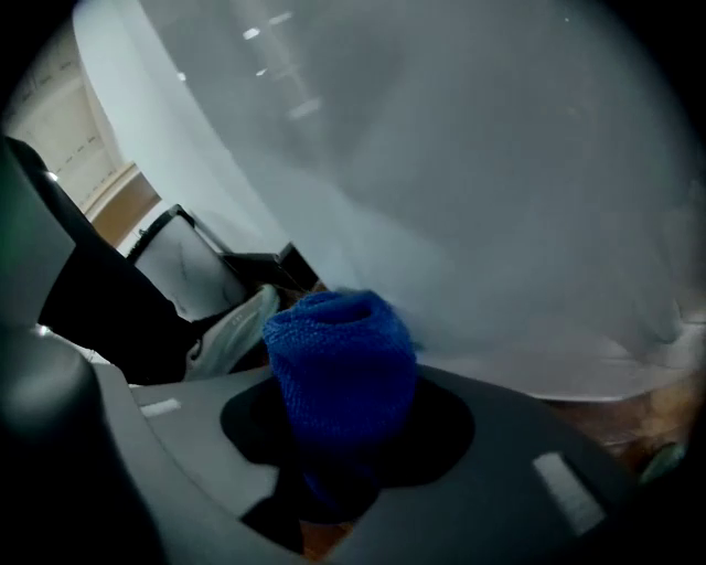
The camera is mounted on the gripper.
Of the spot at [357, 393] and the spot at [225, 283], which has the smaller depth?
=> The spot at [357, 393]
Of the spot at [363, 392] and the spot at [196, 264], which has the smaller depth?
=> The spot at [363, 392]
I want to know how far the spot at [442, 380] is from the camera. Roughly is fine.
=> 66 mm
